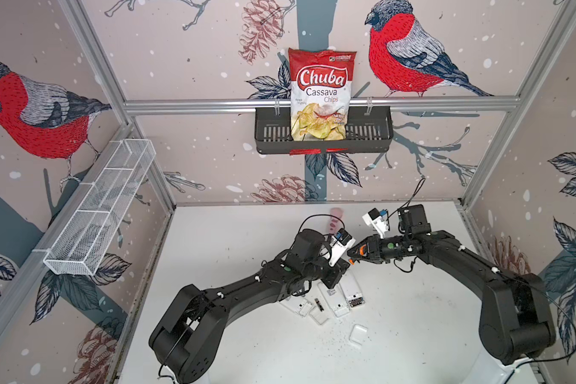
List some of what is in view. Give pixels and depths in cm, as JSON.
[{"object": "Chuba cassava chips bag", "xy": [320, 82], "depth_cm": 84.1}, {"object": "white wire mesh shelf", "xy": [80, 243], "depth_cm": 72.0}]
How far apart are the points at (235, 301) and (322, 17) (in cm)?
74.9
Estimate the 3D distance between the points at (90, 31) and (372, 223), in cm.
87.5
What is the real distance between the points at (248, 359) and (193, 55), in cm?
85.9
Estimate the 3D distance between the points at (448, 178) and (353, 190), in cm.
36.7
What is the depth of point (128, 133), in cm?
95.6
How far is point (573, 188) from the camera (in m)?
0.77
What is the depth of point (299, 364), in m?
0.85
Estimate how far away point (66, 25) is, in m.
0.75
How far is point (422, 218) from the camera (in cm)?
75.8
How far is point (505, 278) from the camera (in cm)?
52.1
